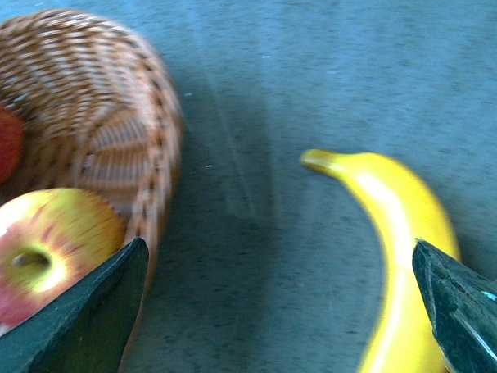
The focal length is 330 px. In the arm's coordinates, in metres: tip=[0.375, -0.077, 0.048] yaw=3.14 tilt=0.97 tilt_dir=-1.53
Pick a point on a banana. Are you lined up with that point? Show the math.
Banana: at (405, 212)
Going straight down, the gripper lands at: (269, 295)
Gap right in the picture ≈ 0.081 m
Gap up in the picture ≈ 0.041 m
Picture right, in the arm's axes = (cos(yaw), sin(yaw)) = (cos(3.14), sin(3.14)) = (-1.000, 0.002)
Picture up, in the arm's axes = (-sin(yaw), cos(yaw)) = (-0.002, -1.000)
Move = gap right × picture right + gap up × picture up = 0.081 × (-1.000, 0.002) + 0.041 × (-0.002, -1.000) = (-0.081, -0.041) m
Goal = tip + move = (0.375, -0.077) + (-0.081, -0.041) = (0.294, -0.118) m
Distance to move = √((-0.081)² + (-0.041)²) = 0.091 m
Lined up (within 0.02 m)? 0.091 ≥ 0.02, so no
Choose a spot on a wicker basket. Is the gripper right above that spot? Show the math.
Wicker basket: at (88, 86)
Going straight down, the gripper lands at: (269, 295)
Gap right in the picture ≈ -0.152 m
Gap up in the picture ≈ 0.168 m
Picture right, in the arm's axes = (cos(yaw), sin(yaw)) = (cos(3.14), sin(3.14)) = (-1.000, 0.002)
Picture up, in the arm's axes = (-sin(yaw), cos(yaw)) = (-0.002, -1.000)
Move = gap right × picture right + gap up × picture up = -0.152 × (-1.000, 0.002) + 0.168 × (-0.002, -1.000) = (0.152, -0.168) m
Goal = tip + move = (0.375, -0.077) + (0.152, -0.168) = (0.527, -0.245) m
Distance to move = √(0.152² + (-0.168)²) = 0.227 m
Lined up (within 0.02 m)? 0.227 ≥ 0.02, so no
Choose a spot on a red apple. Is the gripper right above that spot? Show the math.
Red apple: at (5, 133)
Going straight down, the gripper lands at: (269, 295)
Gap right in the picture ≈ -0.184 m
Gap up in the picture ≈ 0.101 m
Picture right, in the arm's axes = (cos(yaw), sin(yaw)) = (cos(3.14), sin(3.14)) = (-1.000, 0.002)
Picture up, in the arm's axes = (-sin(yaw), cos(yaw)) = (-0.002, -1.000)
Move = gap right × picture right + gap up × picture up = -0.184 × (-1.000, 0.002) + 0.101 × (-0.002, -1.000) = (0.184, -0.101) m
Goal = tip + move = (0.375, -0.077) + (0.184, -0.101) = (0.559, -0.178) m
Distance to move = √(0.184² + (-0.101)²) = 0.210 m
Lined up (within 0.02 m)? 0.210 ≥ 0.02, so no
